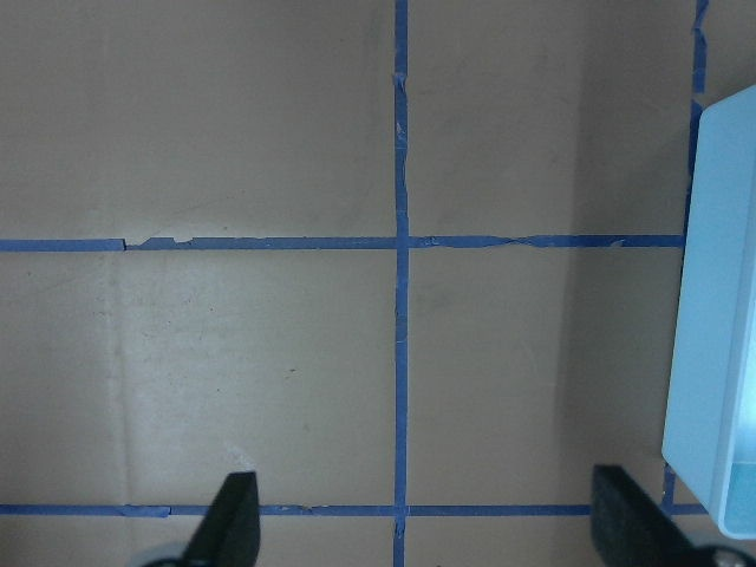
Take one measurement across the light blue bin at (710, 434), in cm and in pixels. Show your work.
Actual size ≈ 30.2 cm
Opposite edges: (709, 108), (709, 512)
Apparent size = 512 - 108 = 404 px
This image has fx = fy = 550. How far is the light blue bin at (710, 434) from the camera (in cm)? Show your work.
Depth = focal length * actual size / apparent size = 550 * 30.2 / 404 = 41.1 cm
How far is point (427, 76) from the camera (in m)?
0.433
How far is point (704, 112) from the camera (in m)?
0.432
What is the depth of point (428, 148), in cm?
44.1
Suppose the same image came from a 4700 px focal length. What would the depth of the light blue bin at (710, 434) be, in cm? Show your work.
Depth = focal length * actual size / apparent size = 4700 * 30.2 / 404 = 351.3 cm
